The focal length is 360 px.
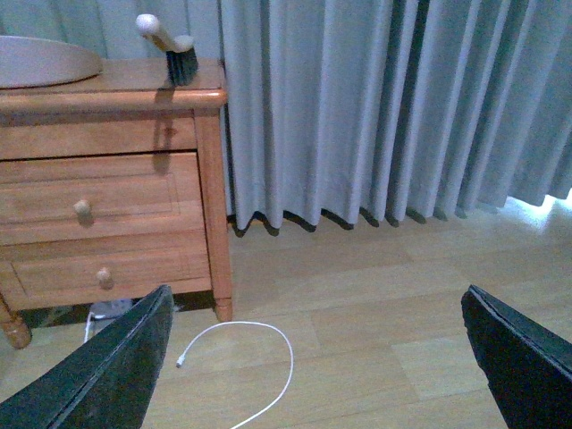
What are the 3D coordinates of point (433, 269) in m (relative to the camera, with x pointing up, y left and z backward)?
(-0.142, -0.414, -0.998)

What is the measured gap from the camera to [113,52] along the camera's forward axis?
0.755 meters

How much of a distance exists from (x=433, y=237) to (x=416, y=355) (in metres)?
0.463

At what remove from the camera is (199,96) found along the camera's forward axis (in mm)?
510

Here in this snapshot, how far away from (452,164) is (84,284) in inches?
37.19

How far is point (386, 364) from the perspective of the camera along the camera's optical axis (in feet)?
2.421

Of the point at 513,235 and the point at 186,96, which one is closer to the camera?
the point at 186,96

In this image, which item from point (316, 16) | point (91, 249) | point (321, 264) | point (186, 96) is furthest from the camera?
point (321, 264)

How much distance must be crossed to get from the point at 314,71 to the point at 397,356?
0.674 m

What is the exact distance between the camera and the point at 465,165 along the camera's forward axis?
3.247 feet

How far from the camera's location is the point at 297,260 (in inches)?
40.21

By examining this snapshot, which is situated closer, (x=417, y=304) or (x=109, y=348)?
(x=109, y=348)

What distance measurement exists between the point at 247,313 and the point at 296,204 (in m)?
0.332

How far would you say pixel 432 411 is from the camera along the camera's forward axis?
0.648m

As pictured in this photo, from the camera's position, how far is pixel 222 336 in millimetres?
781

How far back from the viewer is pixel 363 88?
866 millimetres

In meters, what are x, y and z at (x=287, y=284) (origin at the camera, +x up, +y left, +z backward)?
(-0.174, -0.004, -0.944)

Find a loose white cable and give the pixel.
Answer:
(255, 323)
